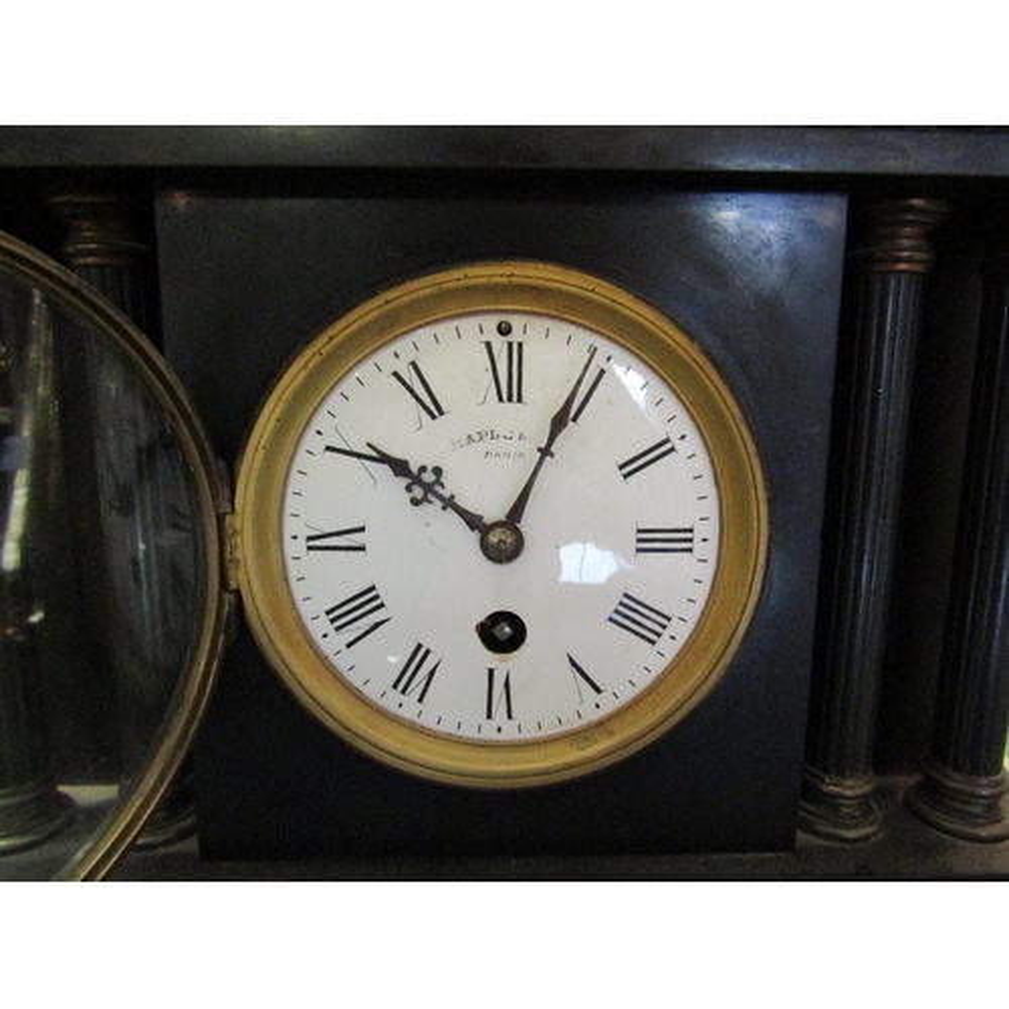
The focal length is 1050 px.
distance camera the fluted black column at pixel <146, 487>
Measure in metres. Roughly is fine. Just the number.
0.24

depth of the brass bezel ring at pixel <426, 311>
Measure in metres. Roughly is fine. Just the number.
0.23

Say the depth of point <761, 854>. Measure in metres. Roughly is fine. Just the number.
0.25

